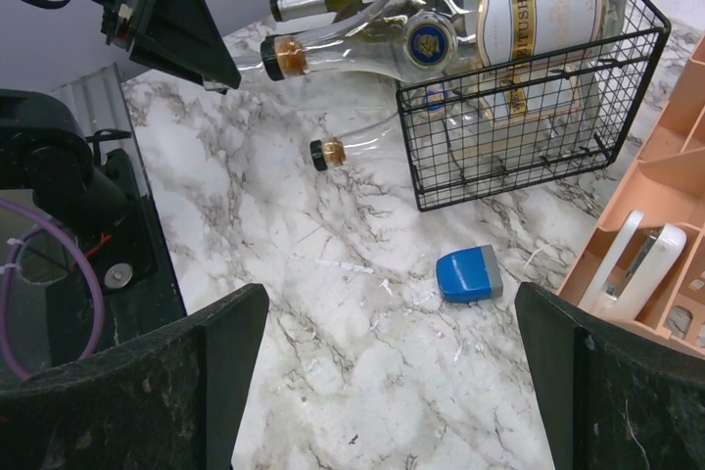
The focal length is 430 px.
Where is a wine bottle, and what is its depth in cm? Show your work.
Pixel: (412, 39)
Edge pixels: (264, 41), (589, 41)
Apparent size = 589 − 264 = 325 px
Actual size ≈ 22.7 cm
Distance = focal length × actual size / apparent size = 430 × 22.7 / 325 = 30.0 cm
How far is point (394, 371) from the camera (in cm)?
34.7
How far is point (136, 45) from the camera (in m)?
0.333
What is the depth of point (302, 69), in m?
0.309
